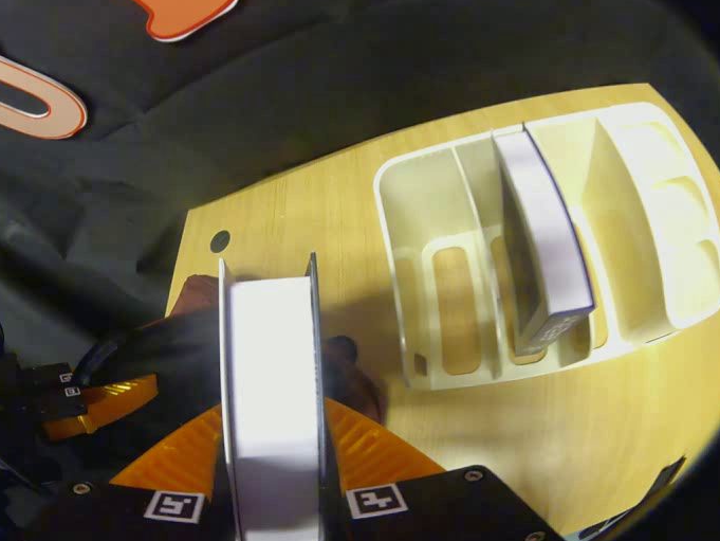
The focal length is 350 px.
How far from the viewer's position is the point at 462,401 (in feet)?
1.205

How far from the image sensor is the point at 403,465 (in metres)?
0.089

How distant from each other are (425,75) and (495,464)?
545mm

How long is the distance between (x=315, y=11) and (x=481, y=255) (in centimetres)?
37.1

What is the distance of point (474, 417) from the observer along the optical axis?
0.353m

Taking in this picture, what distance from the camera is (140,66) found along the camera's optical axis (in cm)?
27.8

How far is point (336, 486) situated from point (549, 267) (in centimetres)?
17.7

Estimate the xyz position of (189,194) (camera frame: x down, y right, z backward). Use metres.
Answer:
(-0.191, -0.362, -0.661)

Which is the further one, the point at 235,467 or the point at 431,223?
the point at 431,223

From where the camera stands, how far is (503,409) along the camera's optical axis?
1.125 feet

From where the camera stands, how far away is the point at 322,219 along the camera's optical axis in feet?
1.873

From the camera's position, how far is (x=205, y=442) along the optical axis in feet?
0.311

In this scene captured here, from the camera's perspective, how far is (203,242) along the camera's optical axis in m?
0.685

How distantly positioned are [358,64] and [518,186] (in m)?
0.281

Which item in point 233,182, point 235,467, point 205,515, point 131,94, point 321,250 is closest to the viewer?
point 205,515

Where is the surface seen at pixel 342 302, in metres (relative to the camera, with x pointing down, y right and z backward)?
(0.052, -0.025, -0.497)

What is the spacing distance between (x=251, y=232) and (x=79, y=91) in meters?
0.426

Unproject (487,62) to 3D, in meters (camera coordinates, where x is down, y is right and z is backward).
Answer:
(-0.307, 0.202, -0.367)

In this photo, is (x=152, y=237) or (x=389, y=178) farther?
(x=152, y=237)

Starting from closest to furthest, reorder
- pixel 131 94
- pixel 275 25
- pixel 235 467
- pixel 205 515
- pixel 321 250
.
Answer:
pixel 205 515, pixel 235 467, pixel 275 25, pixel 131 94, pixel 321 250

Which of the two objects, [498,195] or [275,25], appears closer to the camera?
[275,25]

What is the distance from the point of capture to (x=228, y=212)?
68.3cm

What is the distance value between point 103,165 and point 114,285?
14.13 inches
